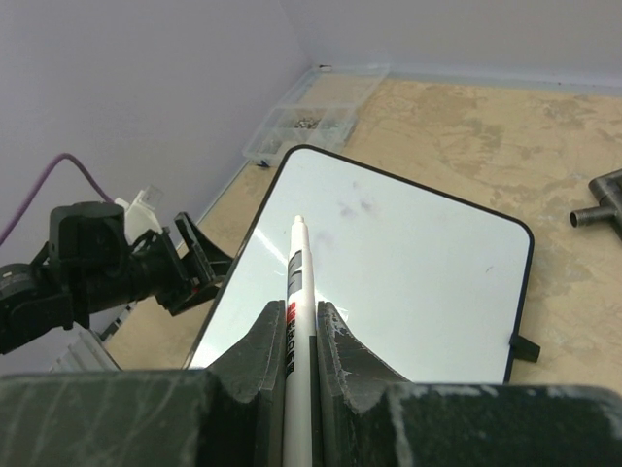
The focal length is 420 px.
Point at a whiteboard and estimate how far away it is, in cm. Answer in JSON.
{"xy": [423, 255], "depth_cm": 45.4}
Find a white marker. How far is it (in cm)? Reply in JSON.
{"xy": [299, 265], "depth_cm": 16.2}
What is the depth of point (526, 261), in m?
0.46
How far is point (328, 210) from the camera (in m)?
0.47
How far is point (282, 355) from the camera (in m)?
0.09
